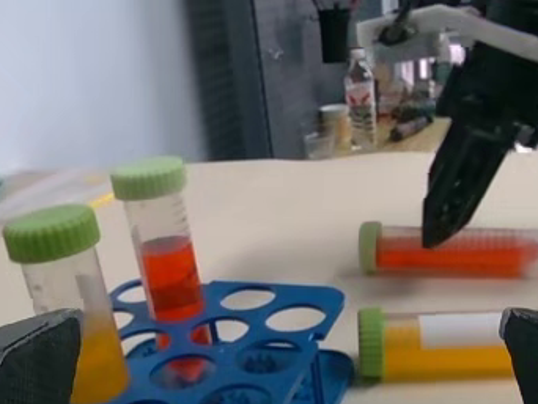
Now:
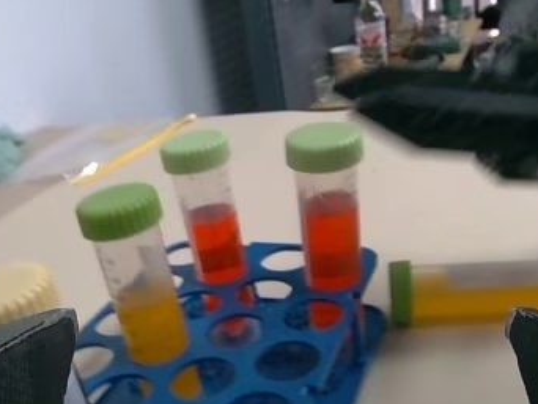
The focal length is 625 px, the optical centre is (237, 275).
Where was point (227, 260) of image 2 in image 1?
[181, 298]
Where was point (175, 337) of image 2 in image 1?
[113, 377]
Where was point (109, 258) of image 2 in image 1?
[36, 284]
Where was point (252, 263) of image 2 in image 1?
[210, 302]
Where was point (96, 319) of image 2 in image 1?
hidden
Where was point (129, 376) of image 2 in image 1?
out of view
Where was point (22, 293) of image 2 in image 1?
out of view
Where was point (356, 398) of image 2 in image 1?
out of view
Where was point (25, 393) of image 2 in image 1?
on the gripper
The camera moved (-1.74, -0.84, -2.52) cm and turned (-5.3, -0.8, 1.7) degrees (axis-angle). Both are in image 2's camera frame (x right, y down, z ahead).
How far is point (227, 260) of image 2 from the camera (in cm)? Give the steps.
Same point in image 1: (181, 298)
Lens distortion: small
Corrected for the turn = (181, 298) rotated by (5.3, 0.8, -1.7) degrees = (190, 242)
Parallax in x = 190 - 227 = -37 px
Pixels from centre = 190 - 237 = -47 px
Depth = (focal length × move right - pixels from centre × move ahead) / parallax = (625 × (-1.74) - (-47) × (-2.52)) / (-37) = (-1087.5 - 118.44) / (-37) = -1205.94 / (-37) = 32.6 cm
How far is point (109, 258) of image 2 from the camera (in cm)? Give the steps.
Same point in image 1: (36, 284)
Lens distortion: small
Corrected for the turn = (36, 284) rotated by (5.3, 0.8, -1.7) degrees = (45, 232)
Parallax in x = 45 - 109 = -64 px
Pixels from centre = 45 - 237 = -192 px
Depth = (focal length × move right - pixels from centre × move ahead) / parallax = (625 × (-1.74) - (-192) × (-2.52)) / (-64) = (-1087.5 - 483.84) / (-64) = -1571.34 / (-64) = 24.6 cm
